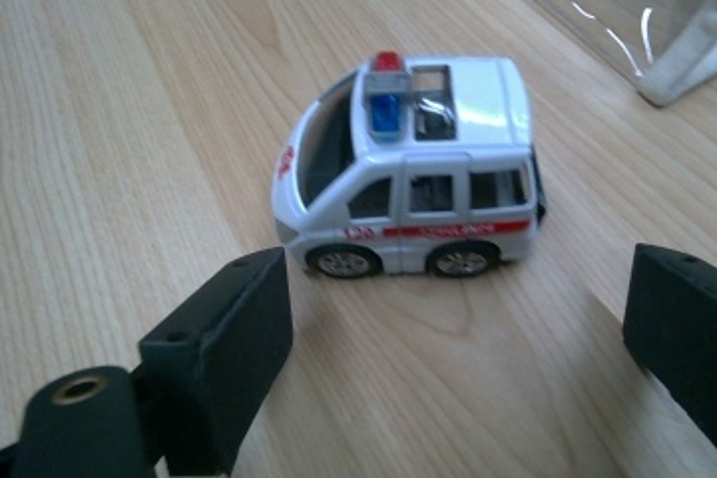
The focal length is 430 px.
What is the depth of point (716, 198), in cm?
12.2
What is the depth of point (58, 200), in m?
0.123
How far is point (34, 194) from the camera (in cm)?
12.4
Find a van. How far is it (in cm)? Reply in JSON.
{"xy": [413, 166], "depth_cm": 8.4}
